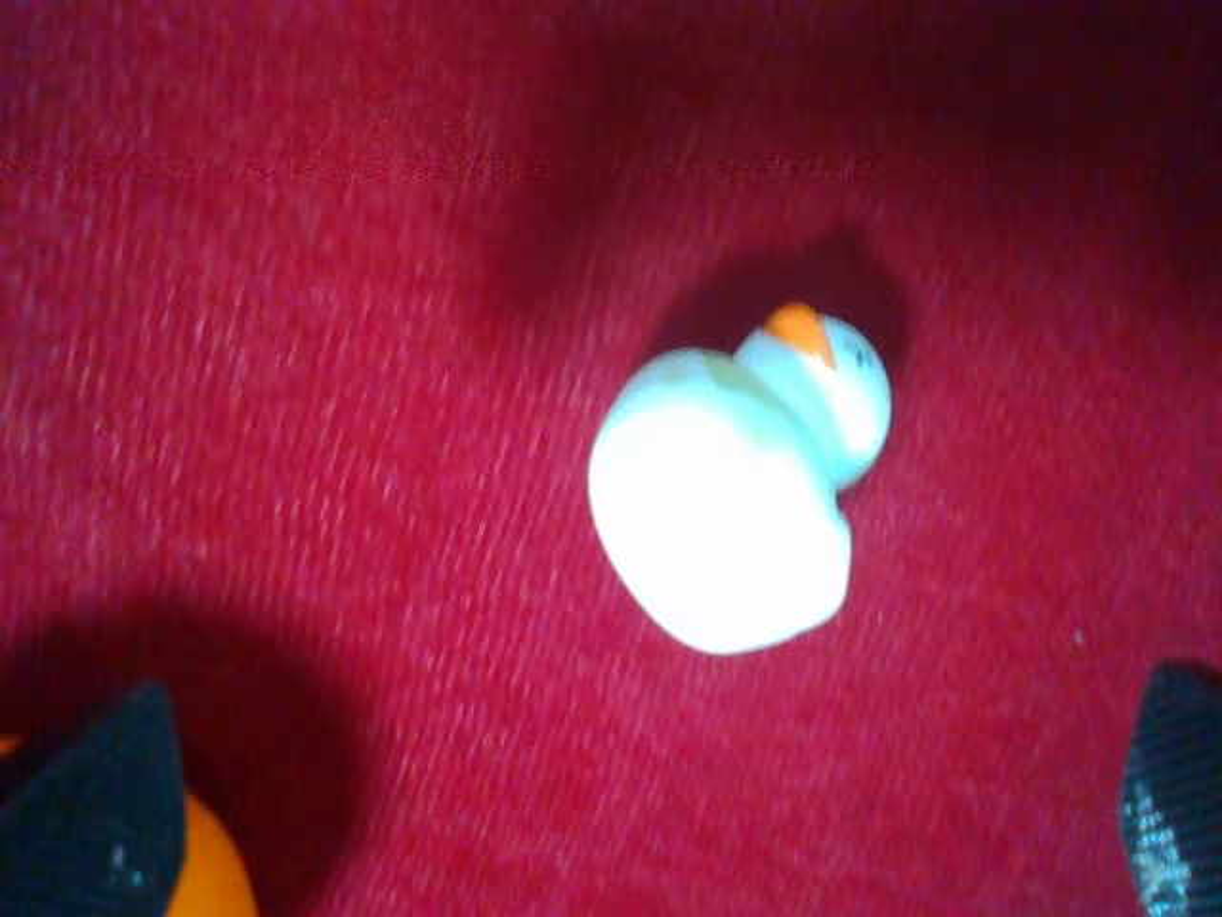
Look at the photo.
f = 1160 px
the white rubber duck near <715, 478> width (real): 4.8 cm.
